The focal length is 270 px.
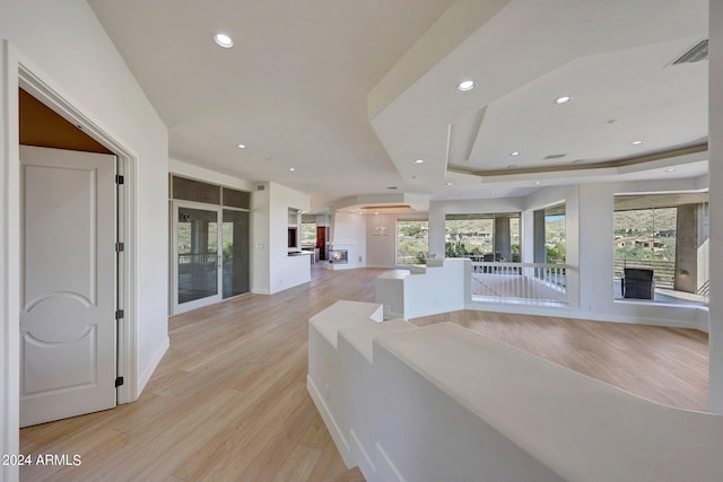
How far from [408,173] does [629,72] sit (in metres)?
2.89

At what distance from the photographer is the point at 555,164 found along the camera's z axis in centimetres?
492

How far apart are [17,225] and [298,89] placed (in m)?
2.16

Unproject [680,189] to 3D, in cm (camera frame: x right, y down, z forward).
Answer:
(583, -95, 488)

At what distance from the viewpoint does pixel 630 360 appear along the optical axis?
11.4 ft

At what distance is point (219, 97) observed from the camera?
105 inches

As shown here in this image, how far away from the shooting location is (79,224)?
216 centimetres

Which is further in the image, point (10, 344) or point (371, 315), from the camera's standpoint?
point (371, 315)

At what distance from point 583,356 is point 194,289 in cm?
672

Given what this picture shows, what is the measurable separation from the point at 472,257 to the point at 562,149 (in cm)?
619

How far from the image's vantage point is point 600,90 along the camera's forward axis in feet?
7.98

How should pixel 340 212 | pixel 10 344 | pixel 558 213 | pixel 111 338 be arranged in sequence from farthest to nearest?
1. pixel 340 212
2. pixel 558 213
3. pixel 111 338
4. pixel 10 344

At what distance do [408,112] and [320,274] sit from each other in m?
8.58

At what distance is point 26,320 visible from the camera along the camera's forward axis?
2018 millimetres

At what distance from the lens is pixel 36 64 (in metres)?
1.21

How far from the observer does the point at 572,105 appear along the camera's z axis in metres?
2.71

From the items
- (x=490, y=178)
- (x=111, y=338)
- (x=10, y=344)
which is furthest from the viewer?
(x=490, y=178)

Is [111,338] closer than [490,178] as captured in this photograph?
Yes

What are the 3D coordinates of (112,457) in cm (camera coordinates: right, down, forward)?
(-164, 143, 176)

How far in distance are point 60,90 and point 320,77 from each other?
1662 millimetres

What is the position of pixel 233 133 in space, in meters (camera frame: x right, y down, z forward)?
(-1.74, -1.46, 3.62)

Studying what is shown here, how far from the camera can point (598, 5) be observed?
4.20ft

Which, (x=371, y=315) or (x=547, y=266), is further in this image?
(x=547, y=266)
